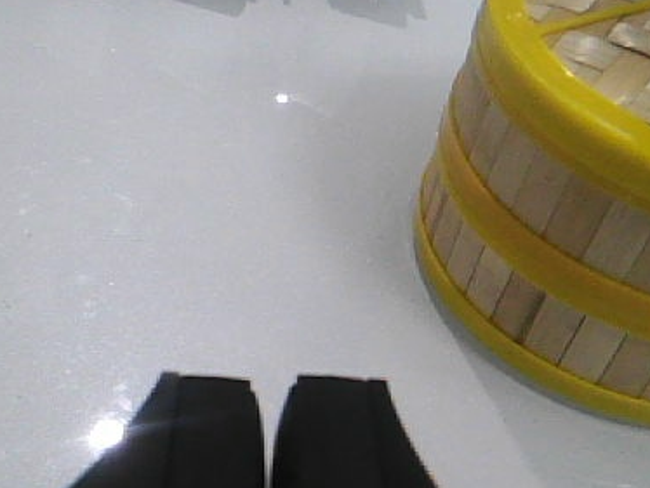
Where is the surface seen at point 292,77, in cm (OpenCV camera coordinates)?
(-2.1, -10.9, 55.5)

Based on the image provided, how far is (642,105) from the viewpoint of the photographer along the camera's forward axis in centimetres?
32.3

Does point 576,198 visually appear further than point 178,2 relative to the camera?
No

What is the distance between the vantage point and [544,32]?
0.352 m

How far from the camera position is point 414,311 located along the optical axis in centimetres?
42.6

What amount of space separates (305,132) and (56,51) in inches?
6.73

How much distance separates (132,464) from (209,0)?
55.8 centimetres

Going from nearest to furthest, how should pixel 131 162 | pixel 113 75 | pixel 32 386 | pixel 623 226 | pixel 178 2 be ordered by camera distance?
pixel 623 226 < pixel 32 386 < pixel 131 162 < pixel 113 75 < pixel 178 2

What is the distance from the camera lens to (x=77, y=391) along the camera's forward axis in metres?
0.365

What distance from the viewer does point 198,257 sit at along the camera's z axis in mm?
431

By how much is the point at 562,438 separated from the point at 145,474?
13.00 inches

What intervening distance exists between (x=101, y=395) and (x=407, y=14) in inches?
15.21

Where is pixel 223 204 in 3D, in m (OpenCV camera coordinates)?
(-0.056, -0.022, 0.462)

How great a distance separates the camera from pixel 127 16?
578 millimetres

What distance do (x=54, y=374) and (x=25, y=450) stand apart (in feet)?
0.128

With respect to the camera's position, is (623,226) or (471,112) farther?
(471,112)

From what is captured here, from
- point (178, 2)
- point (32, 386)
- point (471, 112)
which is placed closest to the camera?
point (32, 386)

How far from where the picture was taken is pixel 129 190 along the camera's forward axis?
1.504 ft

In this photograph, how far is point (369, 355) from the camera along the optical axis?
1.322 ft

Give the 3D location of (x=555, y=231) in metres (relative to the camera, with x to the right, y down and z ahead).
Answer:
(0.093, -0.005, 0.355)

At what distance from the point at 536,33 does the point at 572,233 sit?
0.082 m

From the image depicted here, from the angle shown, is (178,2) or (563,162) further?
(178,2)

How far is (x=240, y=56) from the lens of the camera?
564mm
